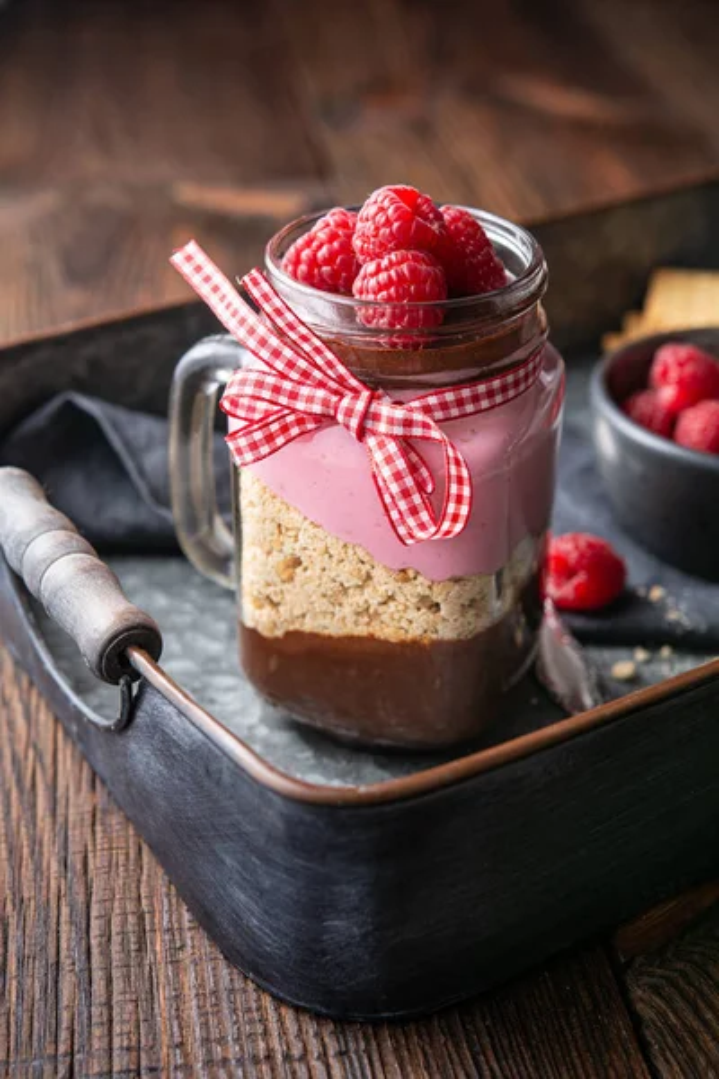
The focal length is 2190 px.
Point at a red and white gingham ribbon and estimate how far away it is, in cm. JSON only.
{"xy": [344, 400], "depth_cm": 48.2}
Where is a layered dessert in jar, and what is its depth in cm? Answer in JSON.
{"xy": [331, 506], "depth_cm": 50.0}
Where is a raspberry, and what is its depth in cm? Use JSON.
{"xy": [401, 290], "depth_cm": 47.8}
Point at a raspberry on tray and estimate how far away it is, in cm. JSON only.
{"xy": [583, 572], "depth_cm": 58.1}
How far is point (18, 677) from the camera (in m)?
0.570
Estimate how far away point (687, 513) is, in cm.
59.9
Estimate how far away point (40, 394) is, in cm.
61.8
